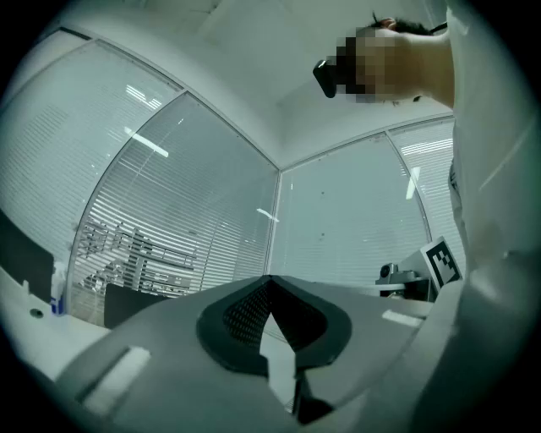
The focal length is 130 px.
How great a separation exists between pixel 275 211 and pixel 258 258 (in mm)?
480

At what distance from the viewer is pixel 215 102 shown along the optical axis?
83.5cm

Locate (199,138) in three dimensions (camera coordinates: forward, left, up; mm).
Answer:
(760, 499, 546)

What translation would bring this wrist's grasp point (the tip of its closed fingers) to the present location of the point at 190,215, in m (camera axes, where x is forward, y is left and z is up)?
(0.578, 0.481, 0.052)

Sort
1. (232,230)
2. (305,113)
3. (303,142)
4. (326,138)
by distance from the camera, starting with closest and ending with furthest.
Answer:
(232,230) < (326,138) < (303,142) < (305,113)

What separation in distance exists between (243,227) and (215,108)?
1.02m

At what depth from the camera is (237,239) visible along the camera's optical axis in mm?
906

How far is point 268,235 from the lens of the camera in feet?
3.78

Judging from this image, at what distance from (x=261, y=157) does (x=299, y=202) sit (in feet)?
1.98

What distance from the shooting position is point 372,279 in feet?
1.82

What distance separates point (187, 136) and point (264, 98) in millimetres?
1412

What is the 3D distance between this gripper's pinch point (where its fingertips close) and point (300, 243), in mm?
882

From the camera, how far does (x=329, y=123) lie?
1.17 m

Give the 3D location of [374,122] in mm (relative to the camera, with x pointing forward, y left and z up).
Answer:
(816, -958, 852)

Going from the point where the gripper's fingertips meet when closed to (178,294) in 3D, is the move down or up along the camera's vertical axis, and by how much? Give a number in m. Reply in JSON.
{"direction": "down", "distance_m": 0.388}

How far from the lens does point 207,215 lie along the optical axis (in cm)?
76.9

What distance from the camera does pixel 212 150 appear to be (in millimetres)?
835

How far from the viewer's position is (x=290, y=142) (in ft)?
4.87

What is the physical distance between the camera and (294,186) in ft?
3.98

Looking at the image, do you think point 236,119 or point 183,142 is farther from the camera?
point 236,119

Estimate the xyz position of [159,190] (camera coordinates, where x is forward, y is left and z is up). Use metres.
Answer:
(0.562, 0.604, 0.132)

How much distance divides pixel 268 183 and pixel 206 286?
3.335ft

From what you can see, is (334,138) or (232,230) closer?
(232,230)

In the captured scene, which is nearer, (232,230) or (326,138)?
(232,230)

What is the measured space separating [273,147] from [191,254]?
1.34m

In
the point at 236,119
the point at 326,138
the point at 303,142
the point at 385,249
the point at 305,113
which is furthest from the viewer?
the point at 305,113

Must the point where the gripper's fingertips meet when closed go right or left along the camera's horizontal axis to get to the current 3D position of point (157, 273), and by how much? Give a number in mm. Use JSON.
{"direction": "left", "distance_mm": 587}
